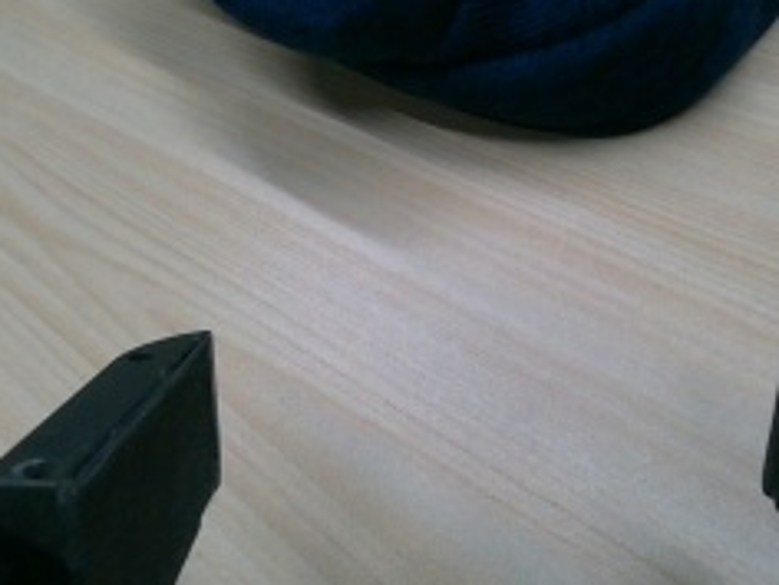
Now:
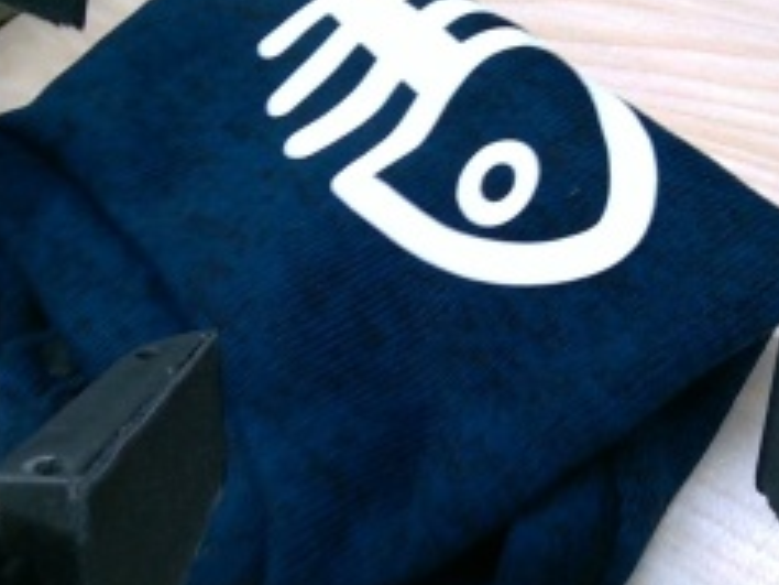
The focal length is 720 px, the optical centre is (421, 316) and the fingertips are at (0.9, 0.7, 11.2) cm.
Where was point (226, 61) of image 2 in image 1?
out of view
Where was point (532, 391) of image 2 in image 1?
out of view
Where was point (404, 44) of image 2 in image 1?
out of view
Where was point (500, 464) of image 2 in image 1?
out of view
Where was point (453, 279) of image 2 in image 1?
out of view
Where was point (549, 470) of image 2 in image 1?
out of view
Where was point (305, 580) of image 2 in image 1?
[491, 23]
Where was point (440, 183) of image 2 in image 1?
out of view
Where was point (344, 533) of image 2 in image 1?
out of view
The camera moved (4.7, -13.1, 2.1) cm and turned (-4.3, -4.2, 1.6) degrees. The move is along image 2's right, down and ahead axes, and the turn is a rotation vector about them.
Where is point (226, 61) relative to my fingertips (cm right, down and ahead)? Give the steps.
Same point in image 1: out of view, so can't triangulate
Depth ≈ 20.9 cm
Right of the camera = (x − centre x) × depth ÷ focal length = (226 − 421) × 20.9 ÷ 720 = -5.7 cm
Down from the camera = (y − centre y) × depth ÷ focal length = (61 − 316) × 20.9 ÷ 720 = -7.4 cm
Offset = (right, down, depth) − fingertips = (-5.7, -7.4, 20.9) − (0.9, 0.7, 11.2) = (-6.6, -8.1, 9.7) cm
Between the fingers? no
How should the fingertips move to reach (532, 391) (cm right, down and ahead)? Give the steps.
Same point in image 1: out of view, so can't triangulate
Depth ≈ 14.3 cm
Right of the camera = (x − centre x) × depth ÷ focal length = (532 − 421) × 14.3 ÷ 720 = 2.2 cm
Down from the camera = (y − centre y) × depth ÷ focal length = (391 − 316) × 14.3 ÷ 720 = 1.5 cm
Offset = (right, down, depth) − fingertips = (2.2, 1.5, 14.3) − (0.9, 0.7, 11.2) = (1.3, 0.8, 3.1) cm
Between the fingers? no
